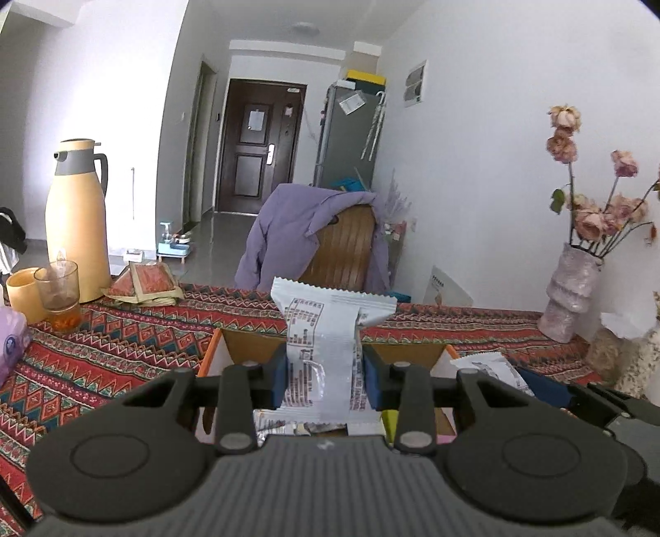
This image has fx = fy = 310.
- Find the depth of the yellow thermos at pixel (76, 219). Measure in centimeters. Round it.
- 42 cm
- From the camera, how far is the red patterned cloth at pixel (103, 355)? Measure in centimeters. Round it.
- 36 cm
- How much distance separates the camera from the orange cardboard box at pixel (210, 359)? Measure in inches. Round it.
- 13 in
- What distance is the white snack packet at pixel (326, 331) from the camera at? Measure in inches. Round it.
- 5 in
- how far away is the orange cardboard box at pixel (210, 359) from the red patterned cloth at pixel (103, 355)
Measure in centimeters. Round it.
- 21 cm
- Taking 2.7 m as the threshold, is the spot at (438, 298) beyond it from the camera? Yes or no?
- No
